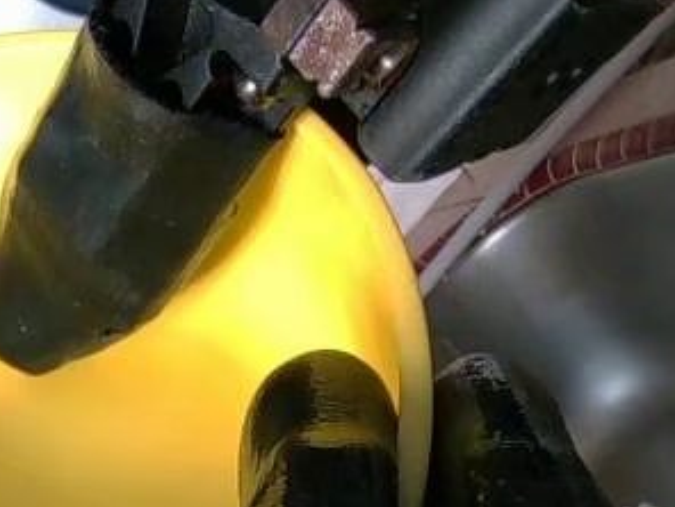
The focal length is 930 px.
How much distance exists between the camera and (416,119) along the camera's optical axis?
0.316 feet

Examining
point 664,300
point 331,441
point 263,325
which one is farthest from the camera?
point 664,300

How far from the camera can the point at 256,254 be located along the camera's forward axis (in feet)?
0.445

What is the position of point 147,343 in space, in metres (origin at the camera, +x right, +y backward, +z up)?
(-0.031, -0.149, -0.015)

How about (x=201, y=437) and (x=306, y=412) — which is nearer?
(x=306, y=412)

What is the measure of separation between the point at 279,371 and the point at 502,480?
0.035m

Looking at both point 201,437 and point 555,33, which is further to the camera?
point 201,437

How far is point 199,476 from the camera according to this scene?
0.462 feet

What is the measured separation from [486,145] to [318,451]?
4.5cm

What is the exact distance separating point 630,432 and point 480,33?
46.5cm

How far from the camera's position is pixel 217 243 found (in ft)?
0.458

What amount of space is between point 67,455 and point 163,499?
1.9cm

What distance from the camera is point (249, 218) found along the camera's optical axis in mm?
134

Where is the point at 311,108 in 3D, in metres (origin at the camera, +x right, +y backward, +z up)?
(-0.003, -0.111, 0.017)

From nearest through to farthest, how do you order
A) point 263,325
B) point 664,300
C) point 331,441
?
point 331,441, point 263,325, point 664,300

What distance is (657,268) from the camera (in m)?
0.484

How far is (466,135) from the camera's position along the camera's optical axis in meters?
0.099

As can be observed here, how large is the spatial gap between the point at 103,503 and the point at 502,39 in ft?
0.316

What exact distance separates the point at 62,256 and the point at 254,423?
49mm

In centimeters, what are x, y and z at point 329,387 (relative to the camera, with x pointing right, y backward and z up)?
(-0.1, -9.3, -1.4)

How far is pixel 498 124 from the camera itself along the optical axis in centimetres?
10.2

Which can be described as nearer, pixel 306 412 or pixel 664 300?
pixel 306 412

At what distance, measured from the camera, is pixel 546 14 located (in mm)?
87
